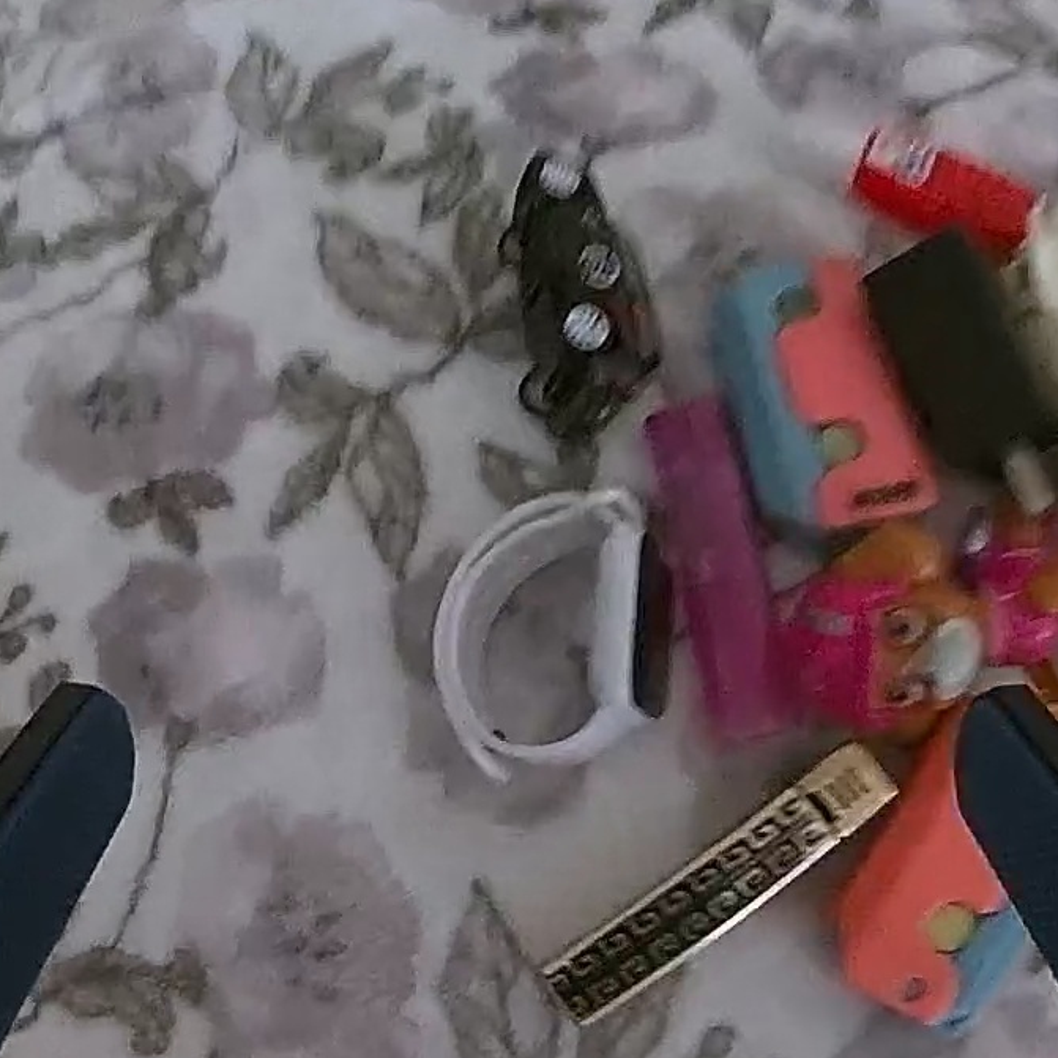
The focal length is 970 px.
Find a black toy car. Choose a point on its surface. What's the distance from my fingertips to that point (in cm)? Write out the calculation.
Where the fingertips would meet: pixel (538, 667), depth ≈ 13.1 cm
Black toy car: pixel (584, 295), depth ≈ 22.1 cm
Forward = object depth - fingertip depth = 22.1 - 13.1 = 9.0 cm
Right of the fingertips ≈ 1.0 cm
Down from the fingertips ≈ -6.2 cm
Straight-line distance = √(forward² + right² + down²) = √(9.0² + 1.0² + (-6.2)²) = 11.0 cm
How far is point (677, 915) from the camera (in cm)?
17.2
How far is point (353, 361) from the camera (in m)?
0.253
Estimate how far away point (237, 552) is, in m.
0.232
